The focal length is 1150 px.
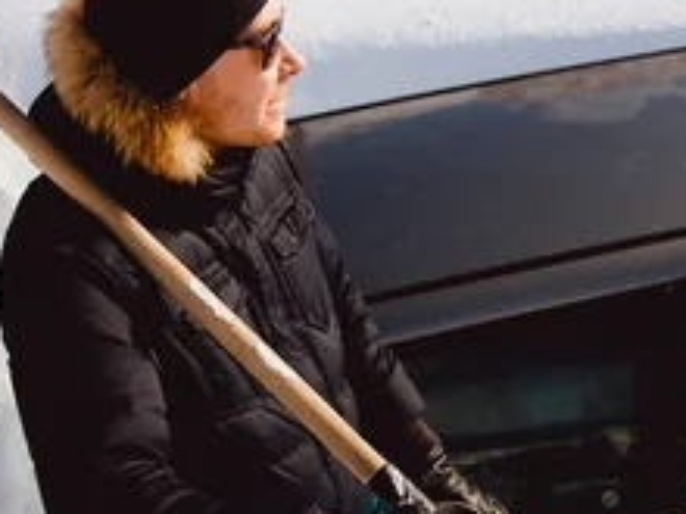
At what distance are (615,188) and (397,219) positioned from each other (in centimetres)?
49

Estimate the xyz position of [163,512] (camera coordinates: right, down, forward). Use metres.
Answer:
(-0.24, 0.34, 1.54)

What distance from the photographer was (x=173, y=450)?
1.71 meters

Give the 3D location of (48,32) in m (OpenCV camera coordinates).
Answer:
(-0.43, -0.33, 1.77)

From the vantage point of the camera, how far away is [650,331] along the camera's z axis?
233 cm

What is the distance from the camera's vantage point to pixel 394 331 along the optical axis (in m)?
2.32

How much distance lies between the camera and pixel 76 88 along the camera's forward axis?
1.69 m

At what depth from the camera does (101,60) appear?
168cm

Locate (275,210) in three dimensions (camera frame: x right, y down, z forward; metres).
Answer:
(-0.11, -0.07, 1.90)

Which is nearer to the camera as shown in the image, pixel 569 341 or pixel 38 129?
pixel 38 129

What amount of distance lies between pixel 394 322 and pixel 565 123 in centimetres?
81

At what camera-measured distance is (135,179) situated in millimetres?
1693

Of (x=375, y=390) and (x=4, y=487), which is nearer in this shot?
(x=375, y=390)

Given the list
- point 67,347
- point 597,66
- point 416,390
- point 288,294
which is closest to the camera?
point 67,347

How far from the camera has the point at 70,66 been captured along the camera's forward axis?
1.70 metres

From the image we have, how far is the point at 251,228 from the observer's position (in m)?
1.83

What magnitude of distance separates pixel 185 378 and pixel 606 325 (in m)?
0.99

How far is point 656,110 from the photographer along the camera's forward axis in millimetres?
2826

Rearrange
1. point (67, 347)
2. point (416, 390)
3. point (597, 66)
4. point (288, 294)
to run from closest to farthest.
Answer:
point (67, 347) < point (288, 294) < point (416, 390) < point (597, 66)

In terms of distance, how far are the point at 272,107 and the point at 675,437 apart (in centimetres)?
121

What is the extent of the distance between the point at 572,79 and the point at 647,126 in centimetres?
38

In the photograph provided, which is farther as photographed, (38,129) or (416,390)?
(416,390)

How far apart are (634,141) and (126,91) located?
4.69ft
